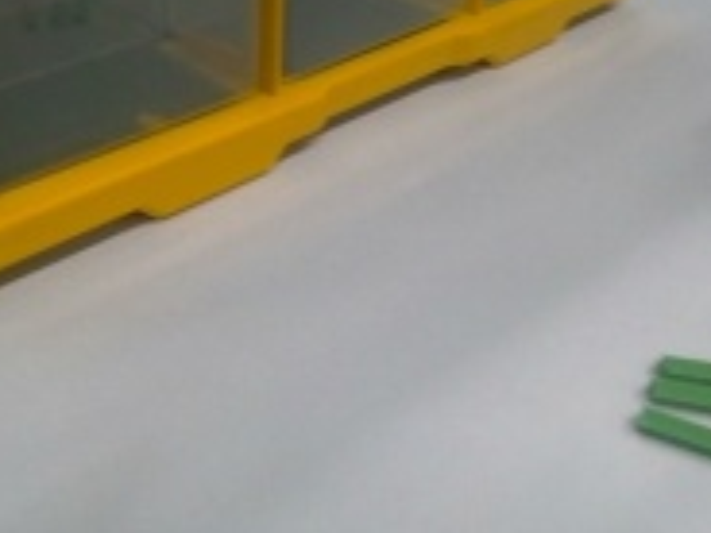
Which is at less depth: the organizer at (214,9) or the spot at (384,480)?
the spot at (384,480)
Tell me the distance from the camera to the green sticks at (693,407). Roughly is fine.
233 millimeters
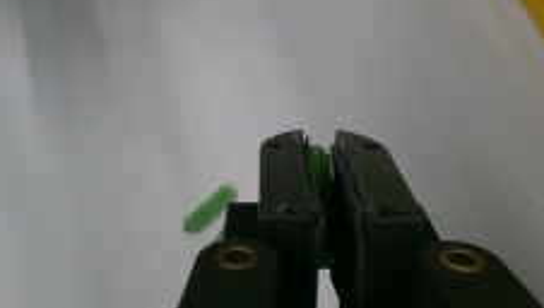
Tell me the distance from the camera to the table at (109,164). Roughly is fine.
240 millimeters
